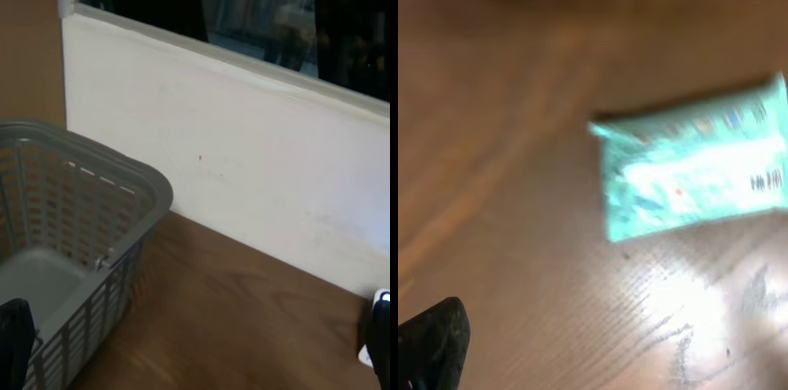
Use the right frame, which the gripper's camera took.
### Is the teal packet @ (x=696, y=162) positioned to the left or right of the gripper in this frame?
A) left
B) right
B

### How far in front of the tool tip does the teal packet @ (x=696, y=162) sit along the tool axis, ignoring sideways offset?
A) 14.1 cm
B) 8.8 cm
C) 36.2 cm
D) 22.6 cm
A

